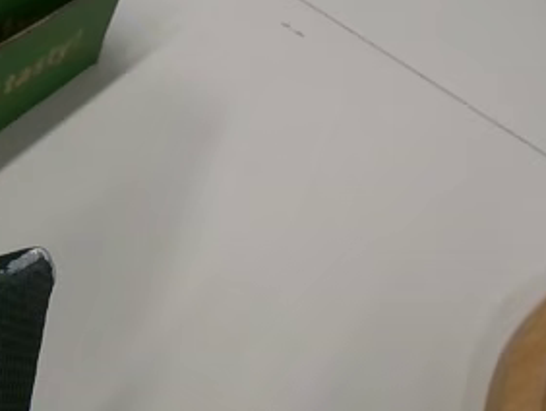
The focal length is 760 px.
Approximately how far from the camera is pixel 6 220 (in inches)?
7.79

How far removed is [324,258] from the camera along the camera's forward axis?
232 mm

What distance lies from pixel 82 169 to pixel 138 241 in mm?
28

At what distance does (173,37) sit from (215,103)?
3.4cm

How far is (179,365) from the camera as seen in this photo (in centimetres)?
19.1

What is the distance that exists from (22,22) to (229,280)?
0.292 feet

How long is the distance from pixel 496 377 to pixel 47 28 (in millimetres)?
157

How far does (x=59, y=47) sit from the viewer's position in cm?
21.3

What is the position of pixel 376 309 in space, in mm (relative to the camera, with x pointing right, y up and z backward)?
(30, -31, -226)

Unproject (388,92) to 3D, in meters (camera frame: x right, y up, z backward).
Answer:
(0.045, 0.045, -0.299)

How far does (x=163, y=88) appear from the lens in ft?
0.834

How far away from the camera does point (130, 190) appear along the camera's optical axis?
0.221 m

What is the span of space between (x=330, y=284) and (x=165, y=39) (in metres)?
0.109

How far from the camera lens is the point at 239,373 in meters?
0.196

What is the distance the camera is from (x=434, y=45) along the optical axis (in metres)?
0.333

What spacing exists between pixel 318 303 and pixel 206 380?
0.045 metres

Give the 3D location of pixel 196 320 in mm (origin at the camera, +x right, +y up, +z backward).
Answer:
(-21, -31, -201)

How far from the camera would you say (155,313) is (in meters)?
0.199
